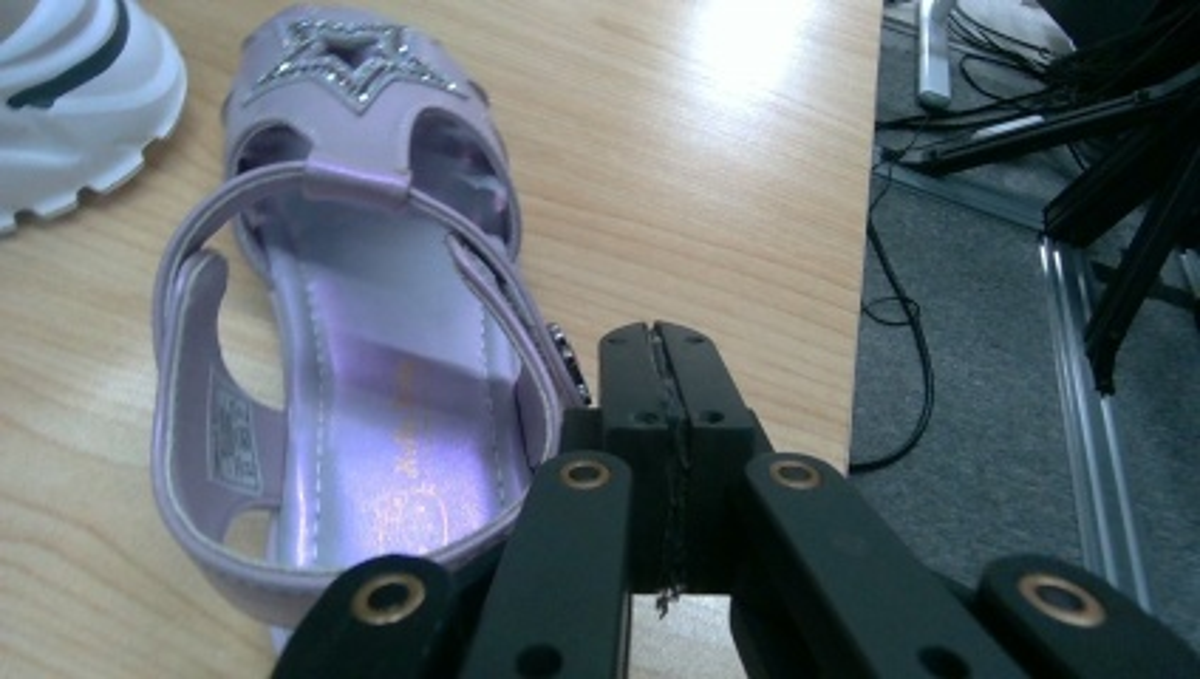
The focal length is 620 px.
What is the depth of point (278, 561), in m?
0.124
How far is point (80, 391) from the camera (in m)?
0.138
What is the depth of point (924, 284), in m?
1.010
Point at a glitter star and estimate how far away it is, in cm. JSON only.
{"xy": [355, 57], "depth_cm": 13.4}
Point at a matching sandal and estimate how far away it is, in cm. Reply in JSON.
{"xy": [363, 199], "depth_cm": 11.2}
